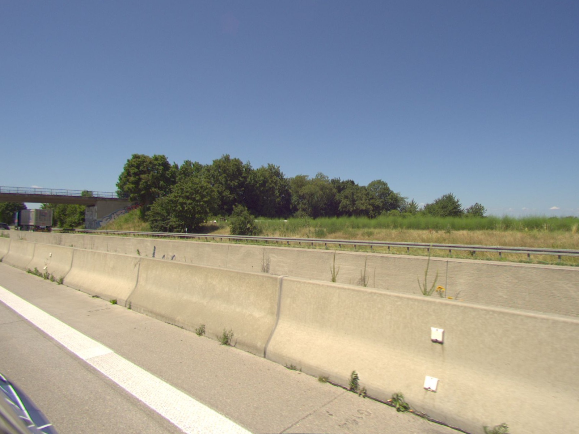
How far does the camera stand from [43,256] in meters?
10.2

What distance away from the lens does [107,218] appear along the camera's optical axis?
2721 inches

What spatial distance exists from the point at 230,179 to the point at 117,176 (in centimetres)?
2547

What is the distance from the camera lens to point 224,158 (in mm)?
76007

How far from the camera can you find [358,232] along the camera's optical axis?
36473mm

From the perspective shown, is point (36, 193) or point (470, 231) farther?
point (36, 193)

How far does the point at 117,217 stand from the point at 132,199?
7.76 meters

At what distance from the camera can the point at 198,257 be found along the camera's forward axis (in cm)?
903

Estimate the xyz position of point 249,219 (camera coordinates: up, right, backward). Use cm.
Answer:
(-26, -485, -4400)

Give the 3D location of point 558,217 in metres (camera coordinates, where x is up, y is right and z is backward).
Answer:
(-0.09, 23.02, -30.18)

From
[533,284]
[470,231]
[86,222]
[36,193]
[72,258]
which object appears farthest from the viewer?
[86,222]

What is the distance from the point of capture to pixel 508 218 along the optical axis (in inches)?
1151

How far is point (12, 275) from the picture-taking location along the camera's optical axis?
10.1 metres

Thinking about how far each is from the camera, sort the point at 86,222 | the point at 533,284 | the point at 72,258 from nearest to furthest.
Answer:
1. the point at 533,284
2. the point at 72,258
3. the point at 86,222

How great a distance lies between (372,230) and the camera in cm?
3613

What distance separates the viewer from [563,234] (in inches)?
999

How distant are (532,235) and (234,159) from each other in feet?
185

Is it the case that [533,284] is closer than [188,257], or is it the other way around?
[533,284]

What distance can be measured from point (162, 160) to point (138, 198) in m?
7.96

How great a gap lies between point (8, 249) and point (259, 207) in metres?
62.3

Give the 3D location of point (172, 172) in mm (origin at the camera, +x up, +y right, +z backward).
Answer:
(7997, -21482, -66939)

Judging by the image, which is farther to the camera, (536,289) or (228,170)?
(228,170)

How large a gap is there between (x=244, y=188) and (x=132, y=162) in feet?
69.2
